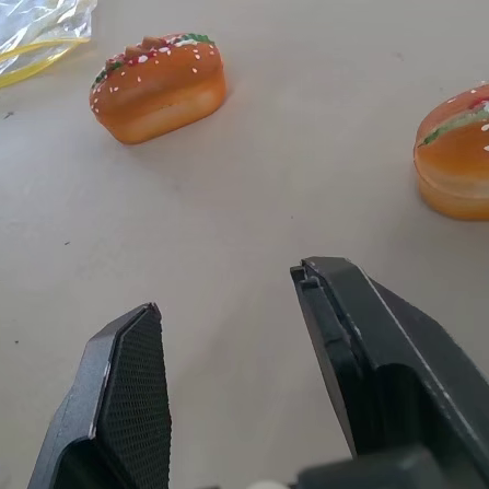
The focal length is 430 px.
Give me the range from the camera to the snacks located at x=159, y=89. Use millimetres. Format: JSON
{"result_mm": 219}
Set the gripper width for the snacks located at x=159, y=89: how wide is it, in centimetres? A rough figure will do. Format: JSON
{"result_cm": 5}
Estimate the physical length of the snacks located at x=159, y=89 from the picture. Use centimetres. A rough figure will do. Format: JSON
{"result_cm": 7}
